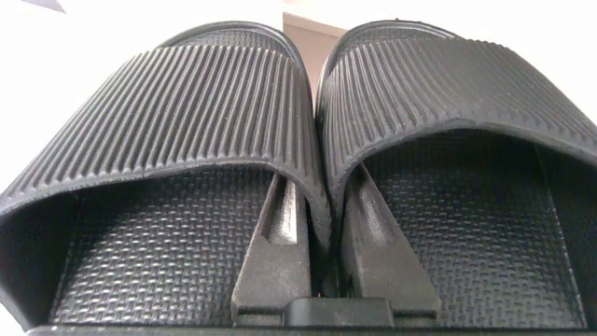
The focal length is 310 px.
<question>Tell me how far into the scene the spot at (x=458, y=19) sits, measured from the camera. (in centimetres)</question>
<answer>Roughly 38.5 centimetres from the viewpoint.</answer>
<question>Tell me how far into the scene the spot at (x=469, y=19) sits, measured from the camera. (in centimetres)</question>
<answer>Roughly 38.3 centimetres from the viewpoint.</answer>
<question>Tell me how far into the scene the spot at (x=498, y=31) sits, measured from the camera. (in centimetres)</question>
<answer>Roughly 37.1 centimetres from the viewpoint.</answer>
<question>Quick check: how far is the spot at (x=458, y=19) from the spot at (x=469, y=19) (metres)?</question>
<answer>They're about 0.014 metres apart.</answer>
